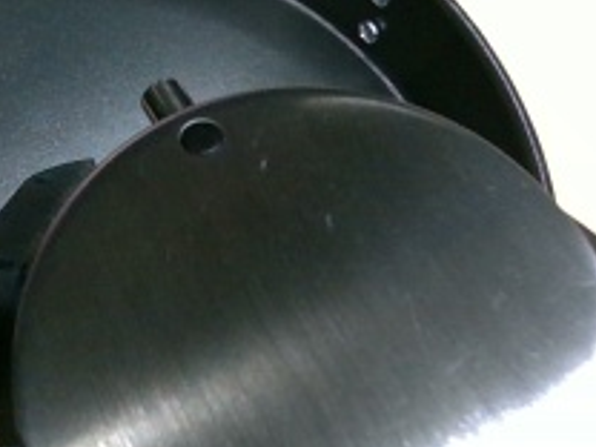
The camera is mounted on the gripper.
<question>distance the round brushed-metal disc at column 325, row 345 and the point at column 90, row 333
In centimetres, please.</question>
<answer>About 2.6cm.</answer>
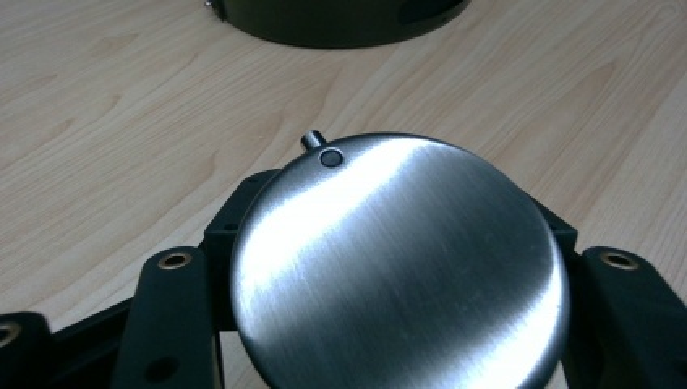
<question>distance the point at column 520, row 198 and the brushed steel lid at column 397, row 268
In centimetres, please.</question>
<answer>About 3.1cm.</answer>
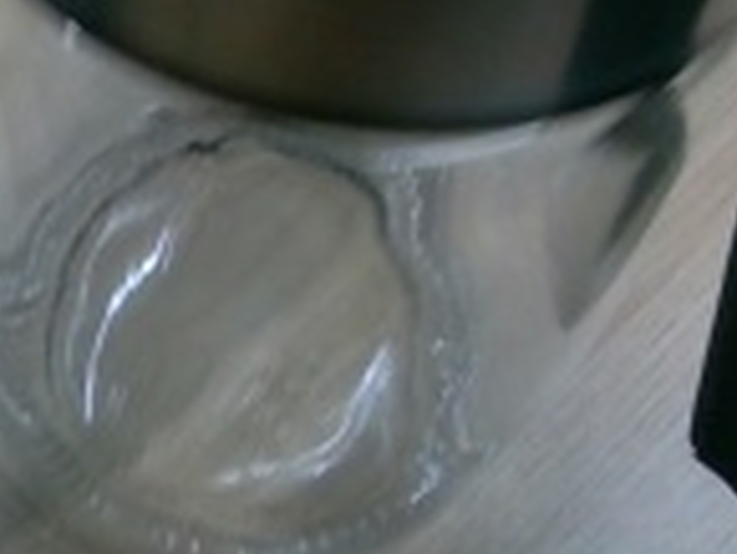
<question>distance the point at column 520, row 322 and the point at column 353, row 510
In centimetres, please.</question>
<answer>About 3.2cm.</answer>
